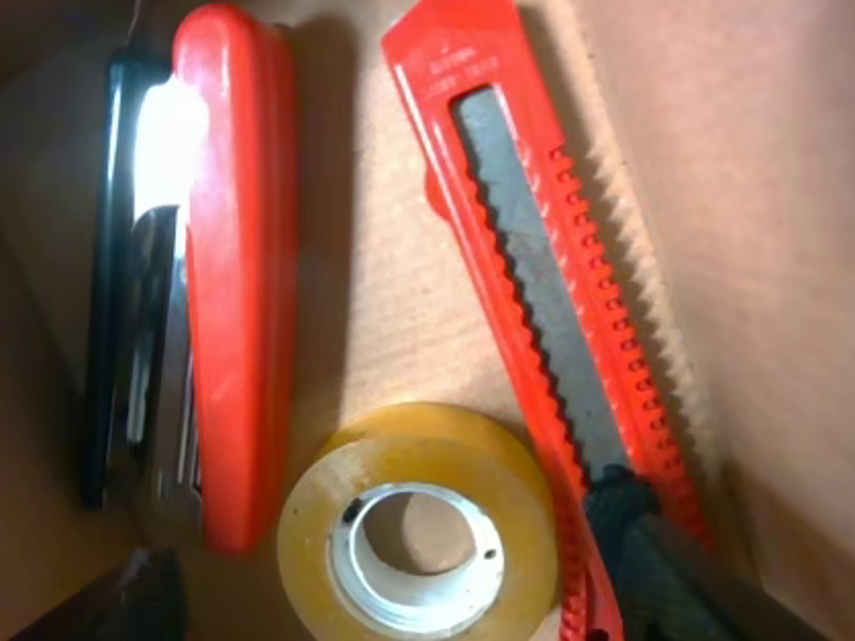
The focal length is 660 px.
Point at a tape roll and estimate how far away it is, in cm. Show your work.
Pixel: (415, 627)
Endpoints: (278, 543), (554, 543)
Apparent size = 554 - 278 = 276 px
Physical size ≈ 5.5 cm
Distance from the camera = focal length × physical size / apparent size = 660 × 5.5 / 276 = 13.2 cm
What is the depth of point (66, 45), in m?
0.136
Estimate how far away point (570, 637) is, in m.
0.139
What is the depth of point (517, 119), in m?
0.115
